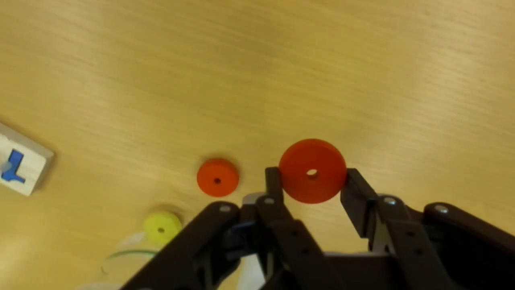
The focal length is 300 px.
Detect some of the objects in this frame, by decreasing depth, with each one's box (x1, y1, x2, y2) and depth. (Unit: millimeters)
- yellow disc: [144, 211, 182, 246]; 296 mm
- white block: [0, 124, 54, 196]; 261 mm

